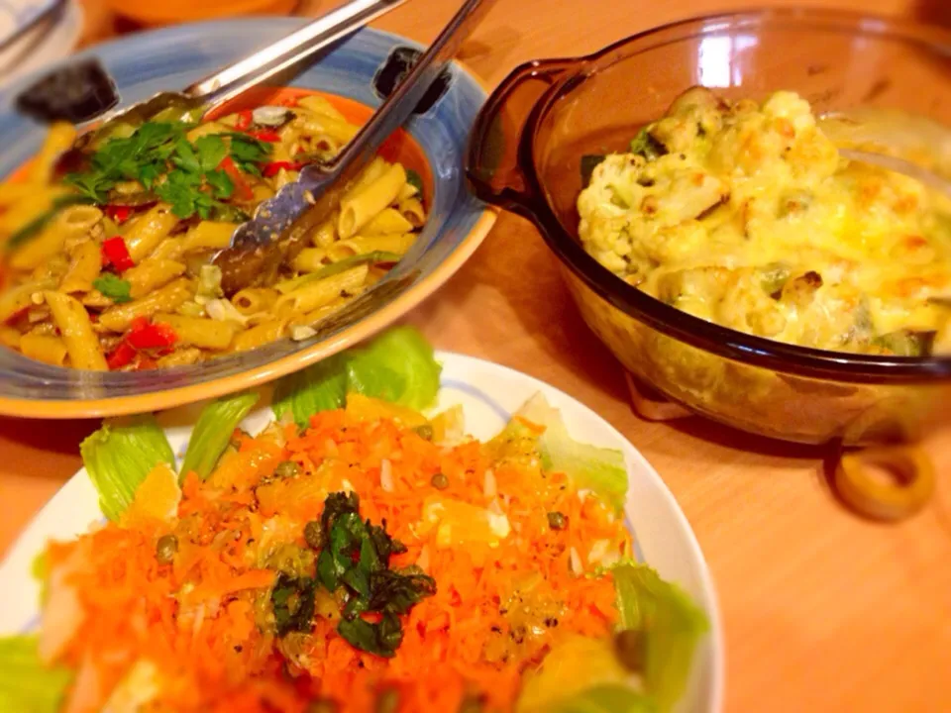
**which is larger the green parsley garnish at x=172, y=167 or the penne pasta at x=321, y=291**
The green parsley garnish, at its longest.

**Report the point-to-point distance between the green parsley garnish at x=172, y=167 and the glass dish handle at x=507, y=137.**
Approximately 18.0 centimeters.

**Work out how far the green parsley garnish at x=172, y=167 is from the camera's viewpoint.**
Roughly 64.3 centimeters from the viewpoint.

